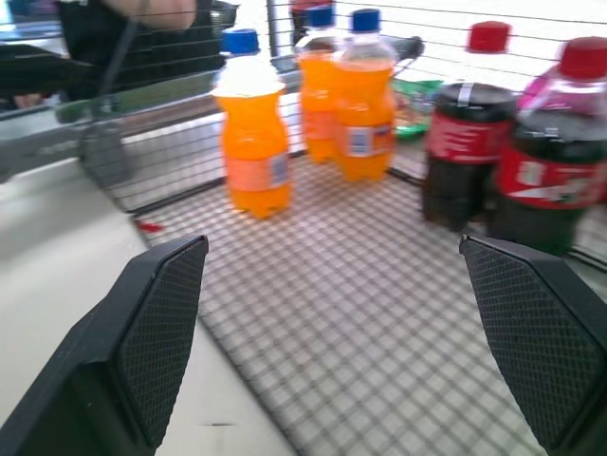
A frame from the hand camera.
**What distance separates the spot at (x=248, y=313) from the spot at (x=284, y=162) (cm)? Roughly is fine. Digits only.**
14

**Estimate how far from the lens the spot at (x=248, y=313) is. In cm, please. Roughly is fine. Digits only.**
27

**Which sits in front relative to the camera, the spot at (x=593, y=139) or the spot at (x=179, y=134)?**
spot at (x=593, y=139)

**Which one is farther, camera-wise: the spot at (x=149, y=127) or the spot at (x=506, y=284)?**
spot at (x=149, y=127)

